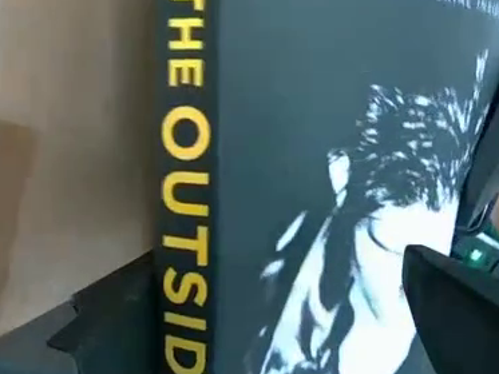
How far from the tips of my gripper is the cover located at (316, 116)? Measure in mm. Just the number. 37
